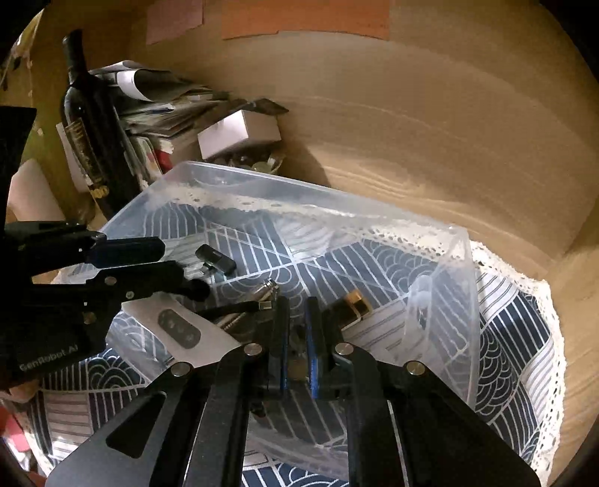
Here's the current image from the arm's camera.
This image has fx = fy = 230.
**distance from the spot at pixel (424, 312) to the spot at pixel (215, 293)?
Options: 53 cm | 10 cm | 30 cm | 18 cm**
18 cm

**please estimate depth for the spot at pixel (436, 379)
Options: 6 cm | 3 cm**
6 cm

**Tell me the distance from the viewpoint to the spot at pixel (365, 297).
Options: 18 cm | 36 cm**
18 cm

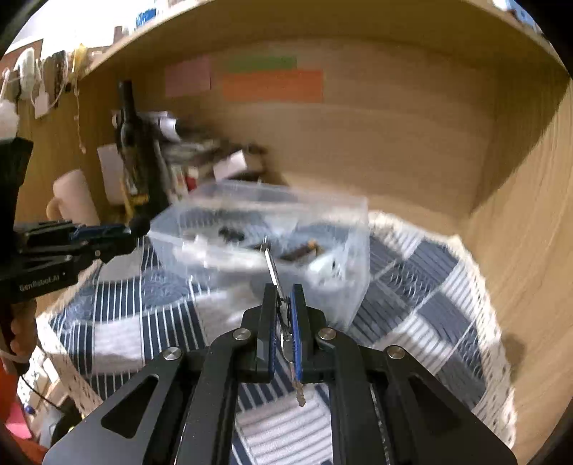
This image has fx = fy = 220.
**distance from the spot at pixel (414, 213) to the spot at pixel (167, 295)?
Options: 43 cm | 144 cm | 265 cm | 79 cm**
43 cm

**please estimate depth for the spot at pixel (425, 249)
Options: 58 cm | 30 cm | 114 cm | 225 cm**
30 cm

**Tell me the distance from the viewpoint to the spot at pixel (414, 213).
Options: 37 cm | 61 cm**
37 cm

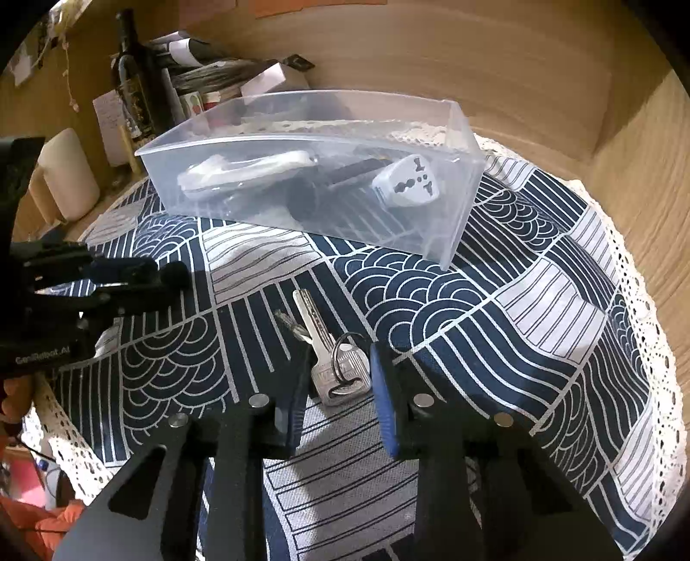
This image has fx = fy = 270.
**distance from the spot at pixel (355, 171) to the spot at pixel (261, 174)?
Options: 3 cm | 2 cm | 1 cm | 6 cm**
6 cm

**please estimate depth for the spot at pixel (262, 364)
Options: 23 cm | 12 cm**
12 cm

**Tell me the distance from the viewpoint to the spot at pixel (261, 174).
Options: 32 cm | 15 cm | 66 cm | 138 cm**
15 cm

